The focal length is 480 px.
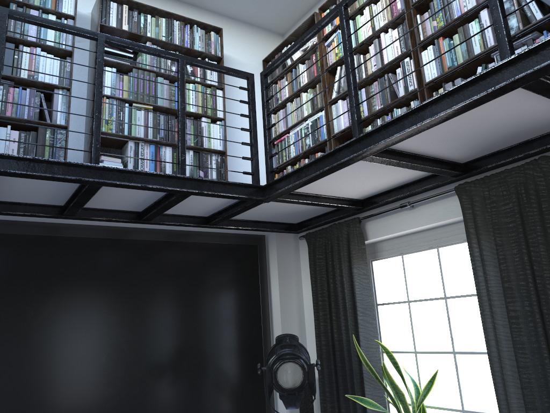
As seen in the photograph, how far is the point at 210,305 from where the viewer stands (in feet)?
12.6

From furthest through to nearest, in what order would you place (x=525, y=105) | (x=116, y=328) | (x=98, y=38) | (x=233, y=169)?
1. (x=233, y=169)
2. (x=116, y=328)
3. (x=98, y=38)
4. (x=525, y=105)

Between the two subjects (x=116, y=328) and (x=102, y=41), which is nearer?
(x=102, y=41)

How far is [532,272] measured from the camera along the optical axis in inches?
96.1

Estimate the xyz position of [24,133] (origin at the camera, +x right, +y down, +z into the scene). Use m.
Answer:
(-1.61, -0.35, 3.07)

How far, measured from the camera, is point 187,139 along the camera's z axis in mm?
3725

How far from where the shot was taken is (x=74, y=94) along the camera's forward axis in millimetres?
3580

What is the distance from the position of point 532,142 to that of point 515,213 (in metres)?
0.39

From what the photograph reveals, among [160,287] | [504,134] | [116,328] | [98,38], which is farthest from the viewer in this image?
[160,287]

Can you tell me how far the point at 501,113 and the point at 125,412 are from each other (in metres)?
3.02

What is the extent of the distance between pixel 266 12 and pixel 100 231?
2.57m

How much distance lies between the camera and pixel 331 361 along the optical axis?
3619mm

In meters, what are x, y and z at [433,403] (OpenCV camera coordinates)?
(1.05, 1.43, 3.15)

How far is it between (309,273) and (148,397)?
161 cm

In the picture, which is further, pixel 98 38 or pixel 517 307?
pixel 98 38

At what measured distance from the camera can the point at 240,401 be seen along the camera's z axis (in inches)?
148

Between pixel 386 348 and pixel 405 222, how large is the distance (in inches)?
34.2

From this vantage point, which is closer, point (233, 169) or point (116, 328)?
point (116, 328)

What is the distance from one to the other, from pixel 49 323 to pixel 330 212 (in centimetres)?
222

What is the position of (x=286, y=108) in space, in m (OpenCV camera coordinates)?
(0.10, -0.71, 4.30)

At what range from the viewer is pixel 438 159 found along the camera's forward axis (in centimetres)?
277

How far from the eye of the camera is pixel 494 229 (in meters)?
2.62

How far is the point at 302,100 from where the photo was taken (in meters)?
4.07
